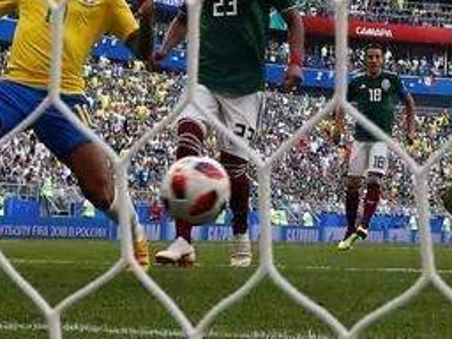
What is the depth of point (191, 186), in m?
3.654
